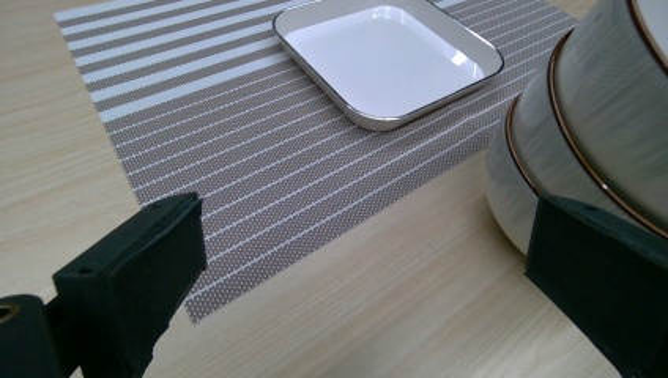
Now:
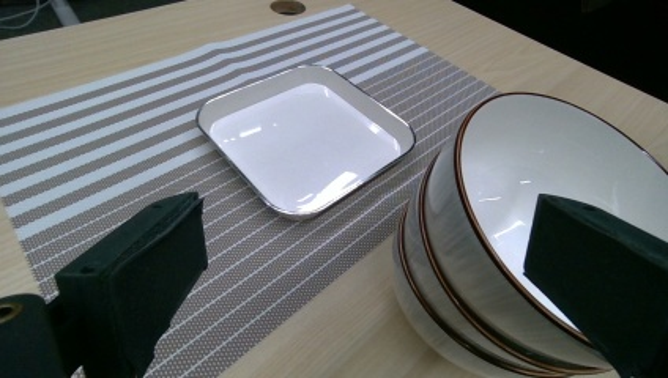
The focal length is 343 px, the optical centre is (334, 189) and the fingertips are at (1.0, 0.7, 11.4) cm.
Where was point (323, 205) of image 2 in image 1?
[404, 115]
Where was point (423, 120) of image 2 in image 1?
[509, 50]
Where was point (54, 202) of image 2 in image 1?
[133, 92]
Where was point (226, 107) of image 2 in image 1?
[303, 20]
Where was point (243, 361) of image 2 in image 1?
[308, 260]
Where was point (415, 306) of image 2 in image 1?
[514, 208]
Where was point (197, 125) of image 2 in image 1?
[275, 32]
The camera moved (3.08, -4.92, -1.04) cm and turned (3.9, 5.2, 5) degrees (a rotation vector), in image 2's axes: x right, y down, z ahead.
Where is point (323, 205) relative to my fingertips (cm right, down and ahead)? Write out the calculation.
Match in image 1: (404, 115)
Lens distortion: small
Without the rotation = (404, 115) rotated by (-3.9, -5.2, -5) degrees = (366, 136)
Parallax in y = 136 - 205 = -69 px
Pixels from centre = 136 - 189 = -53 px
Depth = (focal length * move down - pixels from centre * move ahead) / parallax = (343 * (-4.92) - (-53) * (-1.04)) / (-69) = (-1687.56 - 55.12) / (-69) = -1742.68 / (-69) = 25.3 cm
Right of the camera = (x - centre x) * depth / focal length = (323 - 334) * 25.3 / 343 = -0.8 cm
Down from the camera = (y - centre y) * depth / focal length = (205 - 189) * 25.3 / 343 = 1.2 cm
Offset = (right, down, depth) - fingertips = (-0.8, 1.2, 25.3) - (1.0, 0.7, 11.4) = (-1.8, 0.5, 13.9) cm
Between the fingers? no
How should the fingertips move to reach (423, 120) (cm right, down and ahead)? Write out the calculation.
Match in image 1: (509, 50)
Lens distortion: small
Without the rotation = (509, 50) rotated by (-3.9, -5.2, -5) degrees = (457, 69)
Parallax in y = 69 - 120 = -51 px
Pixels from centre = 69 - 189 = -120 px
Depth = (focal length * move down - pixels from centre * move ahead) / parallax = (343 * (-4.92) - (-120) * (-1.04)) / (-51) = (-1687.56 - 124.8) / (-51) = -1812.36 / (-51) = 35.5 cm
Right of the camera = (x - centre x) * depth / focal length = (423 - 334) * 35.5 / 343 = 9.2 cm
Down from the camera = (y - centre y) * depth / focal length = (120 - 189) * 35.5 / 343 = -7.1 cm
Offset = (right, down, depth) - fingertips = (9.2, -7.1, 35.5) - (1.0, 0.7, 11.4) = (8.2, -7.8, 24.1) cm
Between the fingers? no
